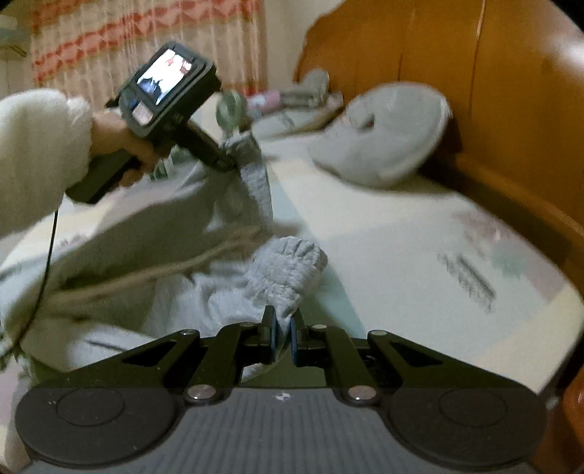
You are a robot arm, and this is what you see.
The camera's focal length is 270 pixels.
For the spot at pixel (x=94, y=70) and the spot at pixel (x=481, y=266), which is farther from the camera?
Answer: the spot at pixel (x=94, y=70)
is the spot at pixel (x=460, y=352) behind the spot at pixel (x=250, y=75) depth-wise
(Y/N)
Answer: N
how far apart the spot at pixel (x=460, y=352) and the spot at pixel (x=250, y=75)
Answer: 2580mm
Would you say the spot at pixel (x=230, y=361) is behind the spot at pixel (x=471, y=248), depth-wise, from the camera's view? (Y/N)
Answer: N
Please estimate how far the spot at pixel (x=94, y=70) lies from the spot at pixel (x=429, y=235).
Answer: 2870mm
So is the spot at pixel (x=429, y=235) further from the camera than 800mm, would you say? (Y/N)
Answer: N
